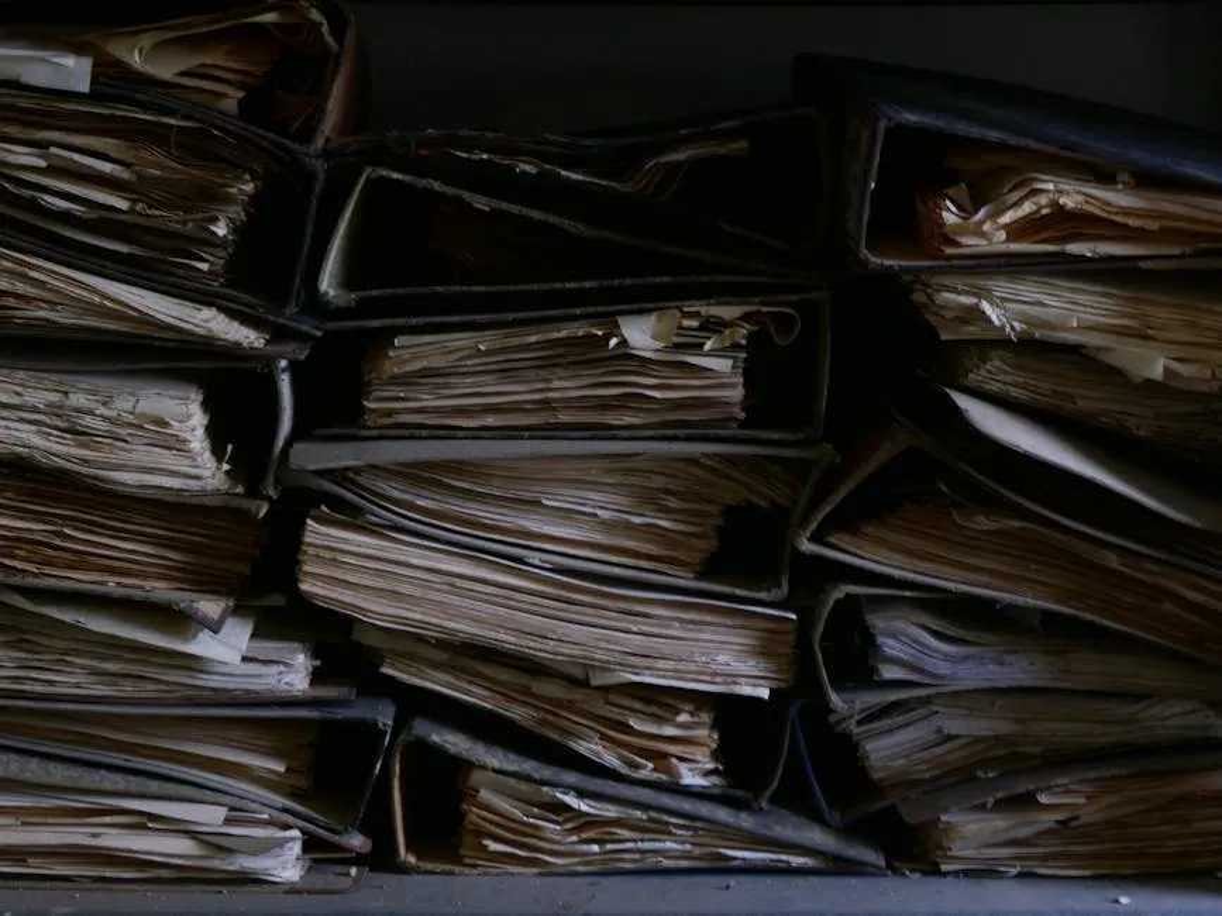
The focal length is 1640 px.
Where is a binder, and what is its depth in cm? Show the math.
Pixel: (585, 502)
Edges: (285, 477), (797, 523)
Size in pixels = sqrt((797 - 285)^2 + (523 - 477)^2) = 514 px
True size: about 28.0 cm
Depth = focal length * true size / size in pixels = 1640 * 28.0 / 514 = 89.3 cm
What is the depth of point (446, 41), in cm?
102.2
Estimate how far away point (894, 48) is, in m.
1.027
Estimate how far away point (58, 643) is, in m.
0.895
